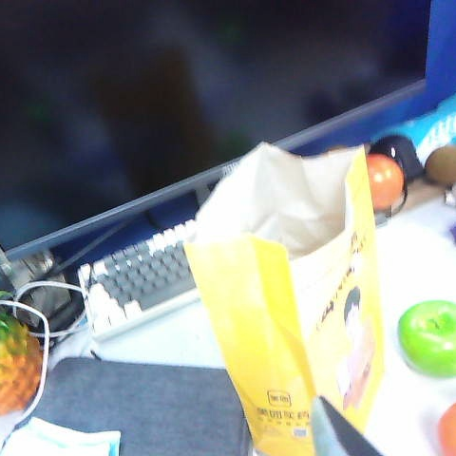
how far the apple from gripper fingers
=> 43.3 cm
